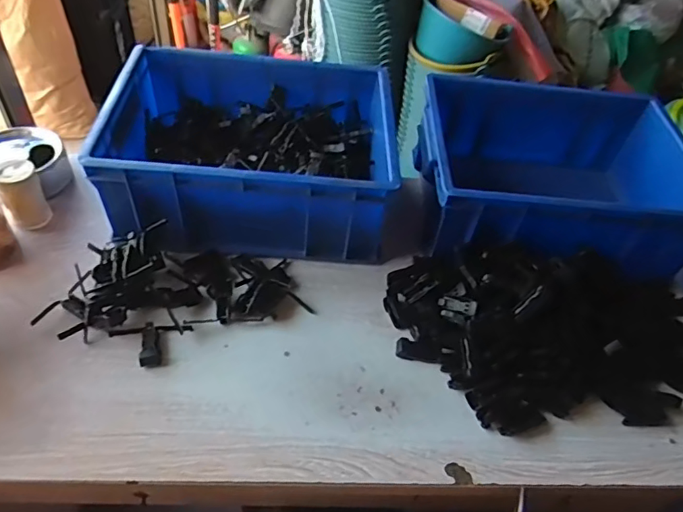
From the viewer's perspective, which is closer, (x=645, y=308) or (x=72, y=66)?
(x=645, y=308)

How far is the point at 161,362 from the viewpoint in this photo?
52.8cm

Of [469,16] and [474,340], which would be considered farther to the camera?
[469,16]

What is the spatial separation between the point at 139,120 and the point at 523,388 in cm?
56.5

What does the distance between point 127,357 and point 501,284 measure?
0.409 meters

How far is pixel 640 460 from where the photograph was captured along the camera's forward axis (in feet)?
1.648

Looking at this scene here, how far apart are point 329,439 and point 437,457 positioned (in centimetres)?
10.6

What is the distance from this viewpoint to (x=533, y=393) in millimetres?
531

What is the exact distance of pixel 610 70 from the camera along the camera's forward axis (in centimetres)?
221.5

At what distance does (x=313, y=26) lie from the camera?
1668mm

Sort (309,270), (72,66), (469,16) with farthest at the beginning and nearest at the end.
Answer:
1. (72,66)
2. (469,16)
3. (309,270)

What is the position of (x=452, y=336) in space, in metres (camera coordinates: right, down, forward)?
(0.120, 0.088, 0.559)

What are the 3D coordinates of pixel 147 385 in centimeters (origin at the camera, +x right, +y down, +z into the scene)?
(-19.4, 13.0, 51.0)

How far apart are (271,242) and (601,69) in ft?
6.902

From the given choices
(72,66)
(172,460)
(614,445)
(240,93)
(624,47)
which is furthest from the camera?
(624,47)

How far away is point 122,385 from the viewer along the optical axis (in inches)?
19.94

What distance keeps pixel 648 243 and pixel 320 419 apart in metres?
0.444

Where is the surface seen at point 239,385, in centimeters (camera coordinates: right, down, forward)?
(-10.4, 13.2, 52.1)

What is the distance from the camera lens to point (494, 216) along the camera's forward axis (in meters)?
0.590

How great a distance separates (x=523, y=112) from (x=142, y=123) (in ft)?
1.720

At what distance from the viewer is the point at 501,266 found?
1.941 feet

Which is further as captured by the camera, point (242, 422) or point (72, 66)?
point (72, 66)

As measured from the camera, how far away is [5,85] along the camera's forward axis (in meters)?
1.049
